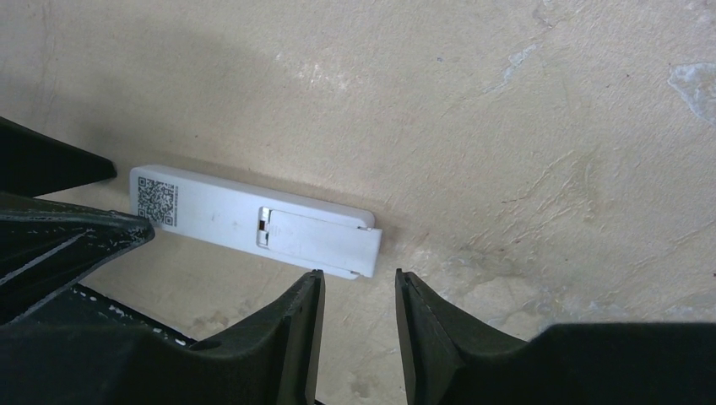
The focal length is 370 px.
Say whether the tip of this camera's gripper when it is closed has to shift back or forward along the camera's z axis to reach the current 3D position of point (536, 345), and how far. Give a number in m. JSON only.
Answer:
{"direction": "back", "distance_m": 0.107}

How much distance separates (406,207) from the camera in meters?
0.202

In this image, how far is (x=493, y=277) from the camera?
19.9 cm

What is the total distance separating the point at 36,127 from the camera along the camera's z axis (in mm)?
253

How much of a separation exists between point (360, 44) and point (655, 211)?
16.7 centimetres

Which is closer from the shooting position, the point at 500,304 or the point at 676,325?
the point at 676,325

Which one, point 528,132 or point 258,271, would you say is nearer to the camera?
point 528,132

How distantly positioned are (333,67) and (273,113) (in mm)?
44

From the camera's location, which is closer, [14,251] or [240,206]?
[14,251]

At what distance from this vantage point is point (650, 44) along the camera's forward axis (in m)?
0.161

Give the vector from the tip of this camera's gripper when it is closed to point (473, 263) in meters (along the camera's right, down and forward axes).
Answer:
(0.061, 0.004, 0.052)

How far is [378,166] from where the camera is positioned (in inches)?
7.92

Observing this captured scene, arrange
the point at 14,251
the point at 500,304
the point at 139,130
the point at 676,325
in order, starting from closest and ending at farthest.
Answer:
the point at 676,325 < the point at 14,251 < the point at 500,304 < the point at 139,130

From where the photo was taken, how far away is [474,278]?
0.661 ft

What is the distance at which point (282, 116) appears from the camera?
208 mm

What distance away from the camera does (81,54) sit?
23.2 cm

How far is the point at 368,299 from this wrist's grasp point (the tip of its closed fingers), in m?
0.077

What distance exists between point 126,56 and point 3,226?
0.130 m

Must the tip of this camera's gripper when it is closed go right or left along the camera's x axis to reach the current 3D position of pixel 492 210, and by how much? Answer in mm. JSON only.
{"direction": "right", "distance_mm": 69}

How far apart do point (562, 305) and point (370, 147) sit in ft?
0.436

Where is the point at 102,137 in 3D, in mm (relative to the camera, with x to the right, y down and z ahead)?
(-175, -47, 242)

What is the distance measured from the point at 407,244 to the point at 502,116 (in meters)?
0.083

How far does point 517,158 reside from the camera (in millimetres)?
183

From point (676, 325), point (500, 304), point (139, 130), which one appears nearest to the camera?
point (676, 325)

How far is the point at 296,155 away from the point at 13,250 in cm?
13.2

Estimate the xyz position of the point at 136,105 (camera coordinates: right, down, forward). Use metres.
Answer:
(-0.145, -0.065, 0.230)

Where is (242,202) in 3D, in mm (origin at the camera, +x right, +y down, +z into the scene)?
(-68, -3, 203)
